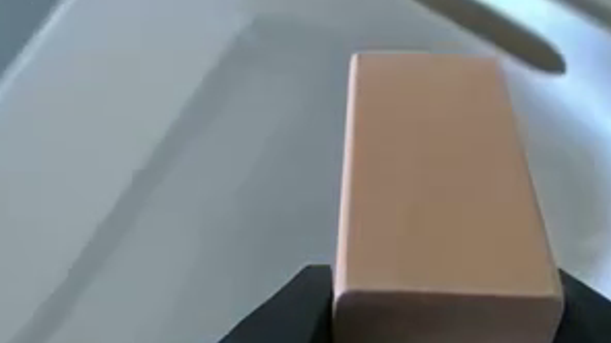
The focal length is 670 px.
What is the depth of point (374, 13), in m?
0.193
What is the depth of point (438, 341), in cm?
9.0
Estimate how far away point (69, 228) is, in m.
0.196
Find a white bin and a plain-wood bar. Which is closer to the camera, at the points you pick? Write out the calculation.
White bin: at (116, 160), depth: about 19.9 cm
Plain-wood bar: at (430, 199), depth: about 10.1 cm
Depths: 10.1 < 19.9
Answer: plain-wood bar
